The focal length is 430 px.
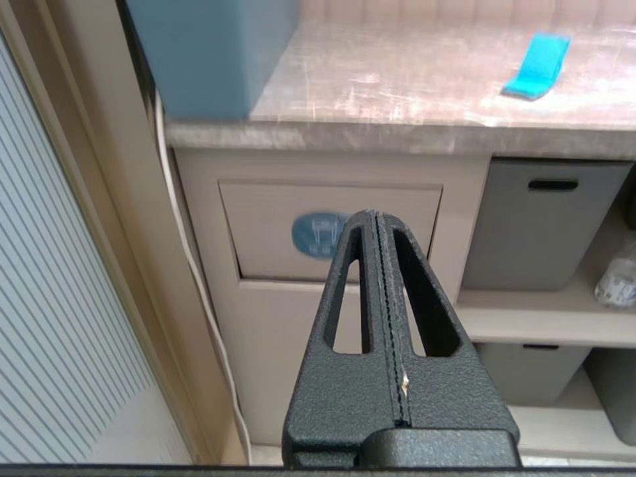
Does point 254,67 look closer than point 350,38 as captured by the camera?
Yes

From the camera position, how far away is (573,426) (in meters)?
1.021

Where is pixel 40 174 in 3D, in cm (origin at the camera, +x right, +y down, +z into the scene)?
(-26.1, -6.0, 41.2)

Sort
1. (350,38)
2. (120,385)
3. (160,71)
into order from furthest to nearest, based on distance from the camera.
(350,38) > (120,385) > (160,71)

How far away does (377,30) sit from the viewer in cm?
78.3

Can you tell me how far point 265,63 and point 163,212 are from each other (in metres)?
0.219

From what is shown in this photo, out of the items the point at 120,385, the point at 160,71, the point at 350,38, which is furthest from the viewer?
the point at 350,38

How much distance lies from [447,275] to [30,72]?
55.7cm

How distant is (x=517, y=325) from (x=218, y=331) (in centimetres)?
53.9

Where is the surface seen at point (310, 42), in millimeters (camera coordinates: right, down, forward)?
(-12, -325, 713)

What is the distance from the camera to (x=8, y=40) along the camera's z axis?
0.360 metres

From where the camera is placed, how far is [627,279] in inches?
29.14

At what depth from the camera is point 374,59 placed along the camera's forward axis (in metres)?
0.628

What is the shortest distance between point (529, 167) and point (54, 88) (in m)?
0.615

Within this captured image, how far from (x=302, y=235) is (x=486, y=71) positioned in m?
0.347

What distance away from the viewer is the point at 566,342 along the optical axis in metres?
0.748

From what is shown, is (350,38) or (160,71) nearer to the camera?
(160,71)

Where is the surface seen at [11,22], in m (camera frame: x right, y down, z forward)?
(-0.244, -0.172, 0.352)

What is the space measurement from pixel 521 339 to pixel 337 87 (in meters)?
0.549

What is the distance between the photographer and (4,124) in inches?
14.44

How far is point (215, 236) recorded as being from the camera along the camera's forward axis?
2.026 ft

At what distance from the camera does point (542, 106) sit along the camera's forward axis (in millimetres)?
483
